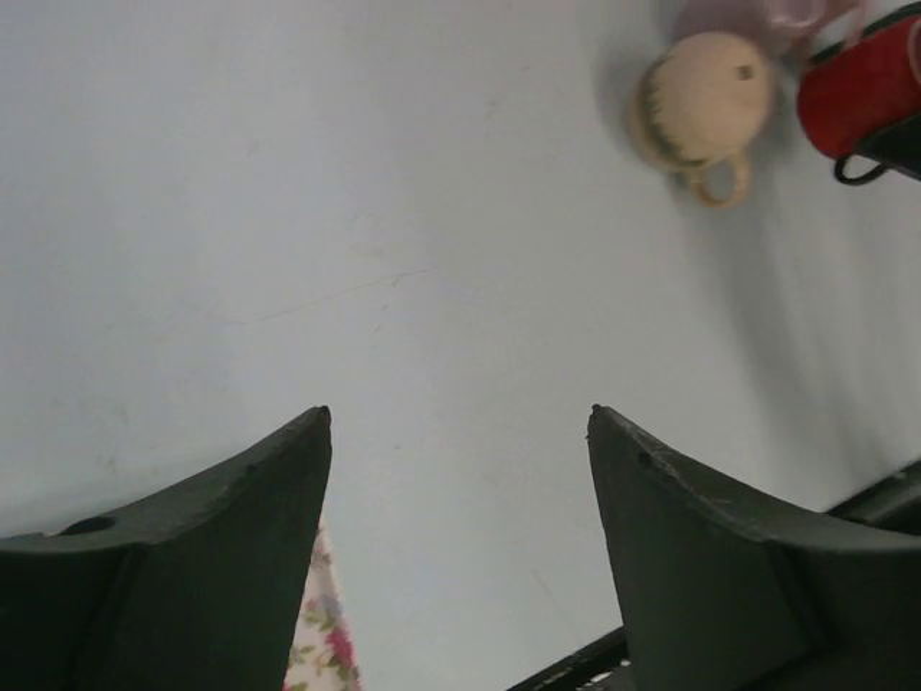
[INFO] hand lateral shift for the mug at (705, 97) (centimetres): 18.1 to the right
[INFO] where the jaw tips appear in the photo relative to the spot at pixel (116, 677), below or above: above
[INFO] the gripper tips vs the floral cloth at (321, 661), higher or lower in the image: higher
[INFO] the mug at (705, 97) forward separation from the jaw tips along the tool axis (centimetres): 32.6
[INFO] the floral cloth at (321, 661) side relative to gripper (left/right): left
